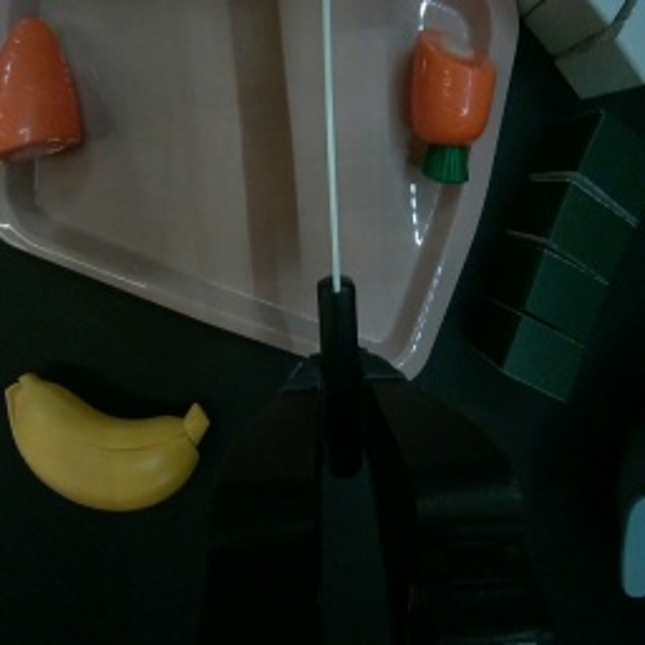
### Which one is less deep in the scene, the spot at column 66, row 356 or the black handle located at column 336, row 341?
black handle located at column 336, row 341

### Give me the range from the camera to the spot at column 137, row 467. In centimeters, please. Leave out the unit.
17.9

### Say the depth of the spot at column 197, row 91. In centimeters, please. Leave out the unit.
18.1

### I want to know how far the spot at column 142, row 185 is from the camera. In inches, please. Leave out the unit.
7.3

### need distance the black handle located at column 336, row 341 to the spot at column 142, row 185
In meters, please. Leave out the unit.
0.124

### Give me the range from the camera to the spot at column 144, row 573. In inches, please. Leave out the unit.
8.5

